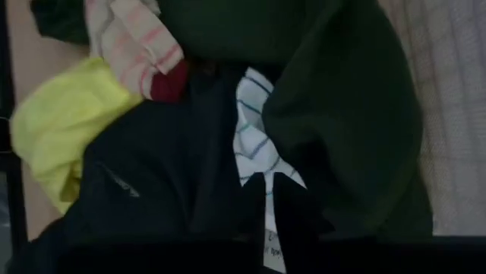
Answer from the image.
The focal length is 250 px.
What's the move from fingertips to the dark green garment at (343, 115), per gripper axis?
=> 63 mm to the right, 8 mm up and 81 mm forward, gripper frame.
